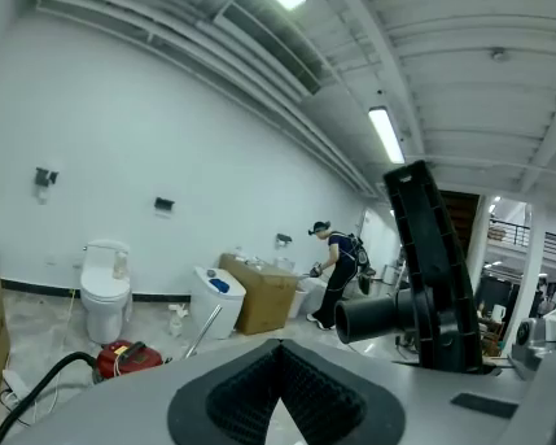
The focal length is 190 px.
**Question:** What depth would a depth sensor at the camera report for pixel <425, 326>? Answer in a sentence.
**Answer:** It's about 0.12 m away.

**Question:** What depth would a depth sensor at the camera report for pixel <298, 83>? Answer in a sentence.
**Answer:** It's about 1.85 m away.

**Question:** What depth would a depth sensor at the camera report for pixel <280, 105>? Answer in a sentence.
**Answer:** It's about 2.17 m away.

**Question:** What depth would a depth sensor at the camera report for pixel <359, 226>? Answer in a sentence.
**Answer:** It's about 4.70 m away.

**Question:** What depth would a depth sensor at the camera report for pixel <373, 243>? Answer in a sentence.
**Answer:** It's about 4.80 m away.

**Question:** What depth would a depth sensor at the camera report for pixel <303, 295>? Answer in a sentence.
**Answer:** It's about 2.38 m away.

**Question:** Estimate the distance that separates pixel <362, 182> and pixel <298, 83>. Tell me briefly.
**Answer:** Around 2.42 m, point to point.

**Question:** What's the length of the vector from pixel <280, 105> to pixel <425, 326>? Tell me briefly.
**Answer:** Somewhere around 2.53 m.

